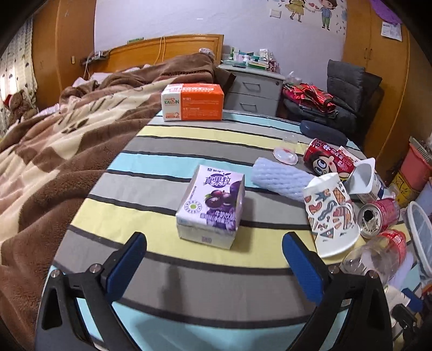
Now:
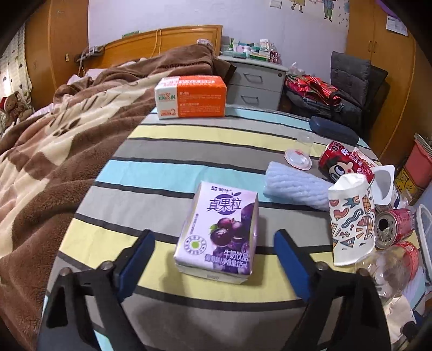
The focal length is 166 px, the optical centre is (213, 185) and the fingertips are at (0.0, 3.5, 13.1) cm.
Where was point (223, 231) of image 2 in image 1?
[215, 199]
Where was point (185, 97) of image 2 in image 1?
[187, 102]
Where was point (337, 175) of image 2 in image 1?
[319, 168]
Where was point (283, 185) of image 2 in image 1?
[266, 177]
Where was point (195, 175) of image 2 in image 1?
[194, 166]
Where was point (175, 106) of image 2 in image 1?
[179, 110]
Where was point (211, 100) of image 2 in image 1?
[210, 106]
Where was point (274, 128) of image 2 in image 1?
[265, 131]
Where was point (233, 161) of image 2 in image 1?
[227, 155]
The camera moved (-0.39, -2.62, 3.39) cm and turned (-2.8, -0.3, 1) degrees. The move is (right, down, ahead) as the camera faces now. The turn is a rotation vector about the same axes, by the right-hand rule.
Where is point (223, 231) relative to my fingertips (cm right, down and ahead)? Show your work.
In image 1: (215, 199)
Lens distortion: small
Without the rotation = (215, 199) rotated by (2.8, 0.3, -1) degrees = (216, 191)
Shift in y = 191 - 231 = -40 px
Pixels from centre = 191 - 185 = 6 px
Depth = (focal length * move down - pixels from centre * move ahead) / shift = (166 * (-2.62) - 6 * 3.39) / (-40) = (-434.92 - 20.34) / (-40) = -455.26 / (-40) = 11.4 cm
Right of the camera = (x - centre x) * depth / focal length = (223 - 213) * 11.4 / 166 = 0.7 cm
Down from the camera = (y - centre y) * depth / focal length = (231 - 185) * 11.4 / 166 = 3.2 cm
From the fingertips = (right, down, depth) - fingertips = (0.7, 3.2, 11.4) - (0.0, 3.5, 13.1) = (0.7, -0.3, -1.7) cm
If I closed now, would that point be between the fingertips? yes
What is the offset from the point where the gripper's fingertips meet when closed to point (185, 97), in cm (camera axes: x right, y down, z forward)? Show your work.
In image 1: (187, 102)
Lens distortion: too large to triangulate
Depth ≈ 25.6 cm
Right of the camera ≈ -4.8 cm
Down from the camera ≈ -15.3 cm
From the fingertips = (right, down, depth) - fingertips = (-4.8, -15.3, 25.6) - (0.0, 3.5, 13.1) = (-4.8, -18.8, 12.5) cm
If I closed now, would that point be between the fingertips? no
